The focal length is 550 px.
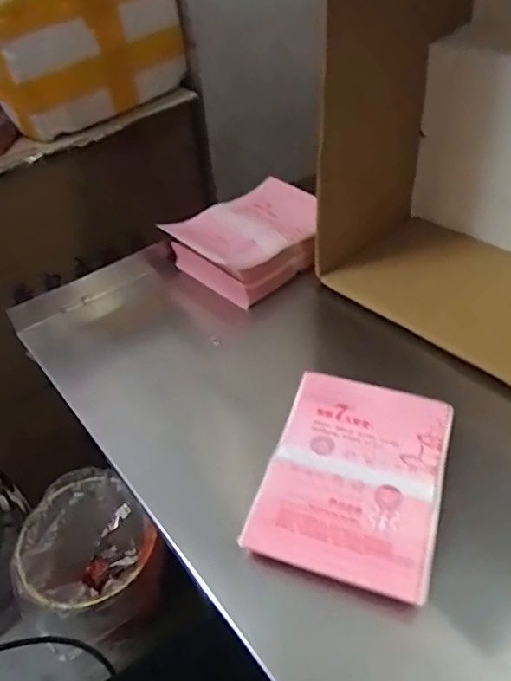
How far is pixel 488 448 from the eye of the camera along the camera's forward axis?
574 mm

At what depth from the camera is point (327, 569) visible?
1.211 ft

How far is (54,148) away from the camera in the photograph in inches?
28.94

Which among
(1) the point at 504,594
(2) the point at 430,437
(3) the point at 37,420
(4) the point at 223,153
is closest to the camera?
(2) the point at 430,437

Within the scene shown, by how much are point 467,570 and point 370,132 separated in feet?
1.544

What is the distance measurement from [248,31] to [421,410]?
2.638ft

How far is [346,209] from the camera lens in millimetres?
593

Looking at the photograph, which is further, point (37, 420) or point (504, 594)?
point (37, 420)

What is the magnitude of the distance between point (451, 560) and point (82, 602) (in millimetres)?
552

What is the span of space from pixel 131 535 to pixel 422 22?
891 mm

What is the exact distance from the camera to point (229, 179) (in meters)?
1.219

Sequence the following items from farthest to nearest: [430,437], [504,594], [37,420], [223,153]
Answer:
[223,153] → [37,420] → [504,594] → [430,437]

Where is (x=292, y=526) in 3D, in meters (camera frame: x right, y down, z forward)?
(0.026, 0.132, 0.389)

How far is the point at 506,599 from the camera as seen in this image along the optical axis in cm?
57.4

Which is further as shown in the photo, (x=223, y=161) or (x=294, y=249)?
(x=223, y=161)

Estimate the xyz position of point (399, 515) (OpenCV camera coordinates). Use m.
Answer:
(0.102, 0.123, 0.388)

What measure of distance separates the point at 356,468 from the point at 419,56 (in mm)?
393

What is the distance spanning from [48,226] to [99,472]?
45.3cm

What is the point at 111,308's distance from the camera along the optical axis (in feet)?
2.069

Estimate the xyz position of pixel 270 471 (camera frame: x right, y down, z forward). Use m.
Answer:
(0.011, 0.099, 0.413)

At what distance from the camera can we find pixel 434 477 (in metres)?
0.412

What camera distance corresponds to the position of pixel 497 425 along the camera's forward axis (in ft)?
1.857
